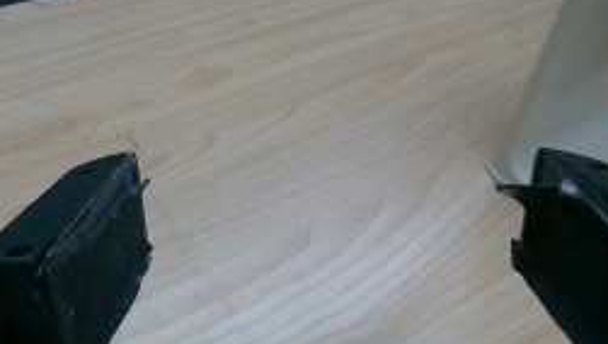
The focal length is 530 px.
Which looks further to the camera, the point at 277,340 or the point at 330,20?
the point at 330,20

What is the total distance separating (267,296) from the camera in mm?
269

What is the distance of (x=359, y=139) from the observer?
1.174ft

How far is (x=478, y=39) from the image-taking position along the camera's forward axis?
453 mm

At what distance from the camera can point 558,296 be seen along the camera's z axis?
9.6cm

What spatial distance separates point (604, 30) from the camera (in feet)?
0.913

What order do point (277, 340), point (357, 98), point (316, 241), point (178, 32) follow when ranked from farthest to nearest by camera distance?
point (178, 32), point (357, 98), point (316, 241), point (277, 340)

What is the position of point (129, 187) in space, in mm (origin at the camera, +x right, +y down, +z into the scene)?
(-34, 3, 101)

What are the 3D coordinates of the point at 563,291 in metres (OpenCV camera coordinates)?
(0.047, 0.022, 0.095)

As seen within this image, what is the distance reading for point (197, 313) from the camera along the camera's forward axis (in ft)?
0.853

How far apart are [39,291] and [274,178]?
0.855 ft

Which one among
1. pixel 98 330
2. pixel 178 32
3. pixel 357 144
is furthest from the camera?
pixel 178 32

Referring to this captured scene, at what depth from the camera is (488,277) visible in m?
0.283

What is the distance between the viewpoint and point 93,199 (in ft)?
0.285

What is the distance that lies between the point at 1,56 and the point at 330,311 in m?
0.327

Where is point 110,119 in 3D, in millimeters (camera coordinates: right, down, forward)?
(-133, -35, 361)

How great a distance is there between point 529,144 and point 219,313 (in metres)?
0.211

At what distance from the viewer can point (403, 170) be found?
338mm

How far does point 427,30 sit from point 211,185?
250mm

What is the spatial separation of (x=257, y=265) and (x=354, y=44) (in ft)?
0.755

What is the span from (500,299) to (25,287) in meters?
0.254

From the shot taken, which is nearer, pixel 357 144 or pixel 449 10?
pixel 357 144

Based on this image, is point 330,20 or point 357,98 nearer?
point 357,98
